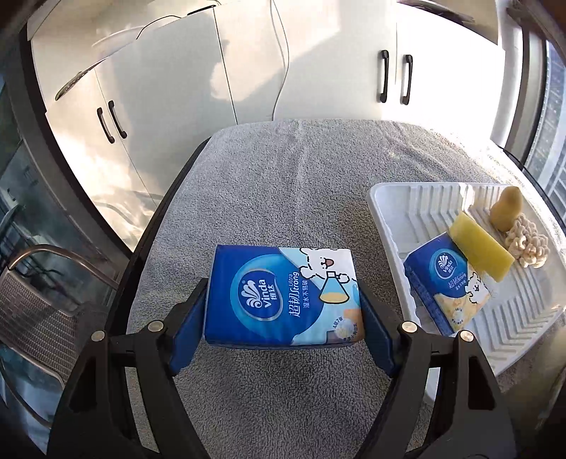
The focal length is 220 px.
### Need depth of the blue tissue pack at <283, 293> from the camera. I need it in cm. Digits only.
9.5

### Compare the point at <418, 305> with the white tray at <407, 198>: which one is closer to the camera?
point at <418, 305>

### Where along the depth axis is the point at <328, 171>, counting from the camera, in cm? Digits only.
26.6

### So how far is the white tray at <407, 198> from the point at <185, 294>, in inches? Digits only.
9.1

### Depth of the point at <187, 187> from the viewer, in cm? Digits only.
28.1

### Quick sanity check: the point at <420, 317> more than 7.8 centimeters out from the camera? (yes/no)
yes

